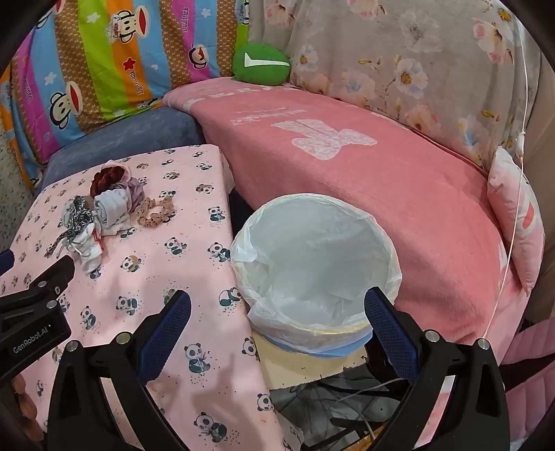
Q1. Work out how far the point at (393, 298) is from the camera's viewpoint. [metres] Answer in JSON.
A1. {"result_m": 0.250}

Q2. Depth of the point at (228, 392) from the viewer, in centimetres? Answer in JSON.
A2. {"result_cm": 17.4}

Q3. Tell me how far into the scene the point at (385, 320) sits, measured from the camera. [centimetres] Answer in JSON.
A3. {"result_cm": 8.3}

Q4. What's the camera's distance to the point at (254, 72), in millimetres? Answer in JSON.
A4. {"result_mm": 973}

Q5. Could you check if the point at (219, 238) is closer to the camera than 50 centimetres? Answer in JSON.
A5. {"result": true}

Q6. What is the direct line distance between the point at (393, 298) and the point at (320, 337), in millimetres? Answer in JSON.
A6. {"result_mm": 114}

